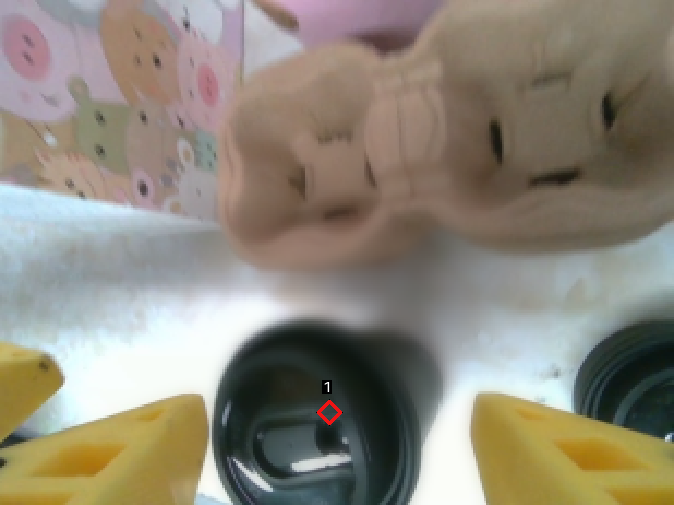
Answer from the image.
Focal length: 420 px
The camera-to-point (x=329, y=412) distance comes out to 14 cm.
